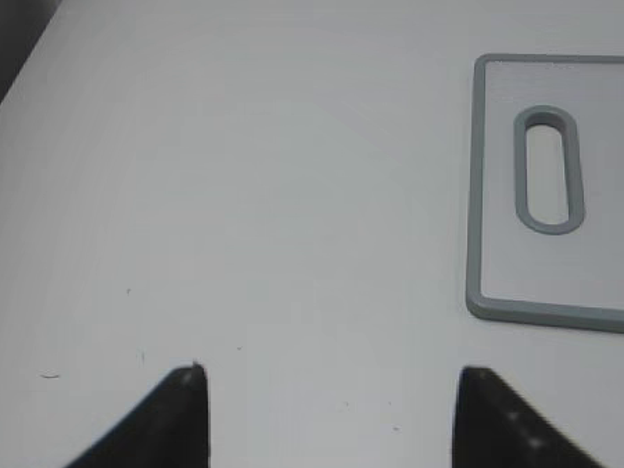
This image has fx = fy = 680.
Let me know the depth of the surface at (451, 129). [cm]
around 47 cm
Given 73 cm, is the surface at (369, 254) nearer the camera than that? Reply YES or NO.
YES
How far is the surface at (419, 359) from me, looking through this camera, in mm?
around 365 mm
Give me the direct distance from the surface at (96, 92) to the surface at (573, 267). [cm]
around 38 cm
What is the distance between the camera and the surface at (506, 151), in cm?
around 45 cm
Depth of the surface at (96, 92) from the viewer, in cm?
around 55 cm
